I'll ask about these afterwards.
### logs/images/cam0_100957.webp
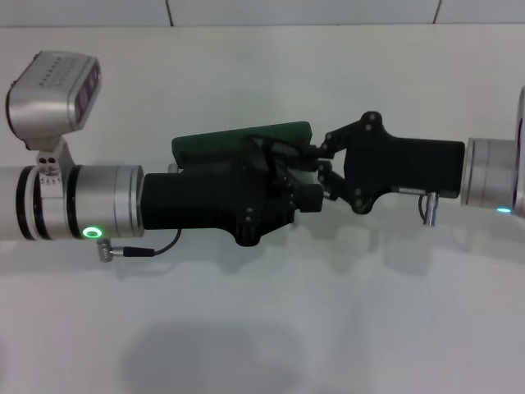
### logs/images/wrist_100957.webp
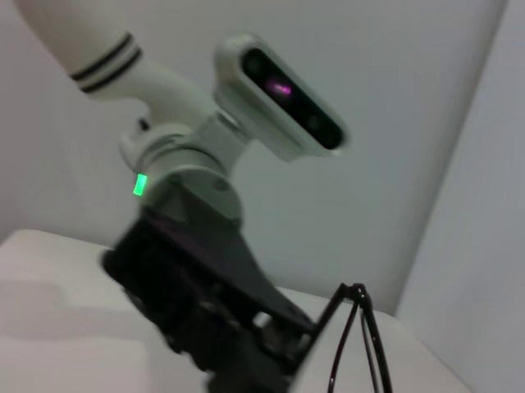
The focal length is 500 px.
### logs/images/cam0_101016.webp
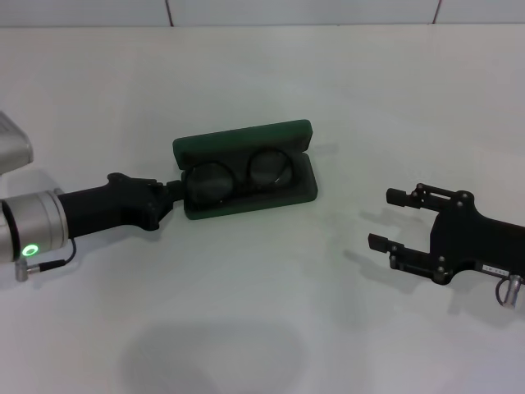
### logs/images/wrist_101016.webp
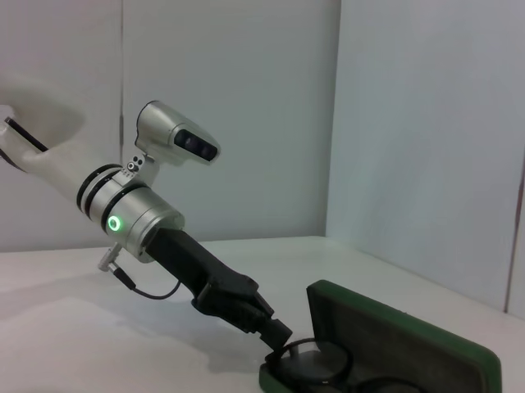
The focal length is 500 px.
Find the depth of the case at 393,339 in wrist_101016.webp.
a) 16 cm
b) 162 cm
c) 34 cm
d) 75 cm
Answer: c)
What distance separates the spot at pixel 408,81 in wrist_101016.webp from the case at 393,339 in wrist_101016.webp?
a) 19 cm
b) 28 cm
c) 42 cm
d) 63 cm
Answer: c)
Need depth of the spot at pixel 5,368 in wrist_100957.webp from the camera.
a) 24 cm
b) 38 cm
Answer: b)
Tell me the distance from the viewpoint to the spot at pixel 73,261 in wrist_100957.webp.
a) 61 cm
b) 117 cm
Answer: a)
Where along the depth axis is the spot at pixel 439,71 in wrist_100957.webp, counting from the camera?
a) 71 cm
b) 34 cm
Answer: a)
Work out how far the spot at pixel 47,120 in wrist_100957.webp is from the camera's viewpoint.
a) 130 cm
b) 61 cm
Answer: b)
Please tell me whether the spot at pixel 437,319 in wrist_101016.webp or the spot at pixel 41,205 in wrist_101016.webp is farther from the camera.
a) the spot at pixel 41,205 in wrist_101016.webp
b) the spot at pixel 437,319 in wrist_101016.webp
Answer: a)
